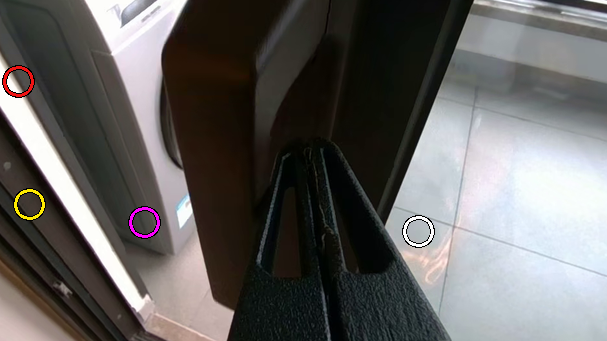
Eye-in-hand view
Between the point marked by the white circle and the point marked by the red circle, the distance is 121.0 centimeters.
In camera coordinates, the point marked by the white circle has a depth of 139.4 centimeters.
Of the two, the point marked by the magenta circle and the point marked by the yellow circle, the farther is the point marked by the magenta circle.
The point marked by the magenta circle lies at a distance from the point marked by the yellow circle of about 55.0 centimeters.
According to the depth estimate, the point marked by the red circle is 46.3 centimeters from the camera.
